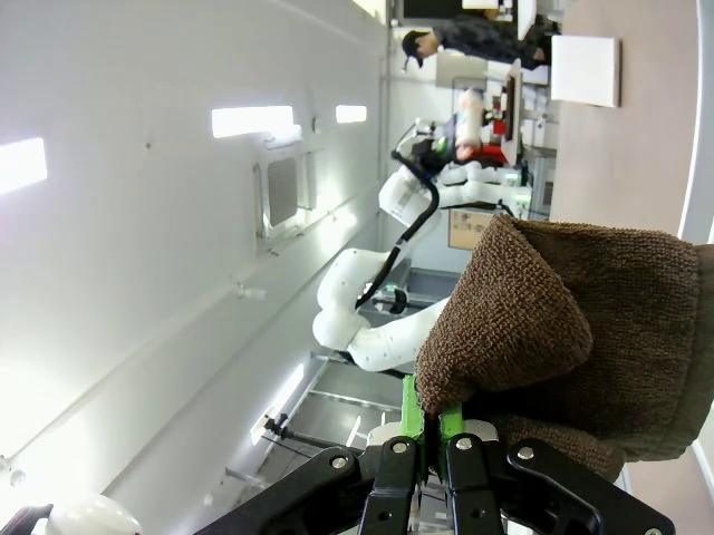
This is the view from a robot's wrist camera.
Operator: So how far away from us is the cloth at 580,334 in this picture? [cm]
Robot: ~10 cm
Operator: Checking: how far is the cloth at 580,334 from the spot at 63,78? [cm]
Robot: ~193 cm
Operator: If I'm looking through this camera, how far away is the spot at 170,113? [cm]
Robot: ~195 cm
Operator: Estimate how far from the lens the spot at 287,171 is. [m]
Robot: ~3.31 m
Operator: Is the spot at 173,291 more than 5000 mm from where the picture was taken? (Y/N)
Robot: N
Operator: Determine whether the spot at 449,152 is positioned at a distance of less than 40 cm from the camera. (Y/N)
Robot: N
